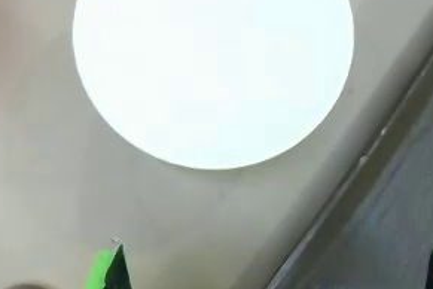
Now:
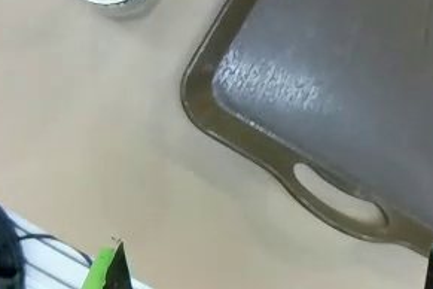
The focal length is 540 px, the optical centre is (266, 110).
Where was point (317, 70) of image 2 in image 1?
out of view
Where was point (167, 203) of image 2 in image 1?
out of view
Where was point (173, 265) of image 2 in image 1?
out of view
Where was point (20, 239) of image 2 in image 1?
out of view
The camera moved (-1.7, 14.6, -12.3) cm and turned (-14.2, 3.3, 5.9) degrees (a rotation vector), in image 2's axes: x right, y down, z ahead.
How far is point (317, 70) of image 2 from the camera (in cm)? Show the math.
Match in image 1: out of view, so can't triangulate
Depth by eye ~ 38.9 cm
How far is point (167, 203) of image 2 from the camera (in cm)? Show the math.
Match in image 1: out of view, so can't triangulate
Depth by eye ~ 38.2 cm
